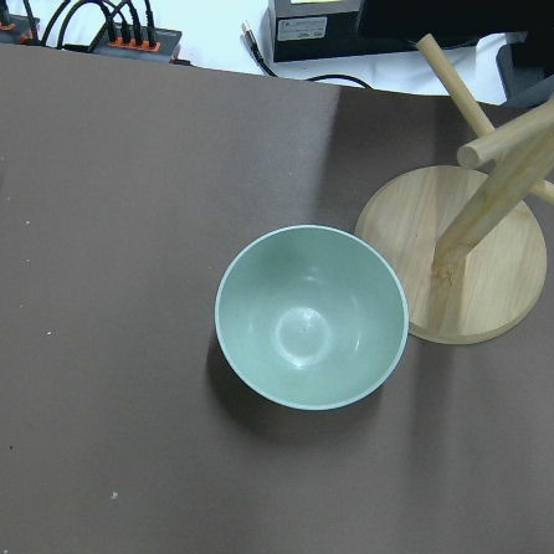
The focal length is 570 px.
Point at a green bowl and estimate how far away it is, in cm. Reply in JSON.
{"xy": [313, 319], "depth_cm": 45.1}
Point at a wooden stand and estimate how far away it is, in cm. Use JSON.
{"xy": [457, 232], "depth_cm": 41.1}
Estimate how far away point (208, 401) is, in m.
0.446
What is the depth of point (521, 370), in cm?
44.0
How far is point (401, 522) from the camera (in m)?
0.413
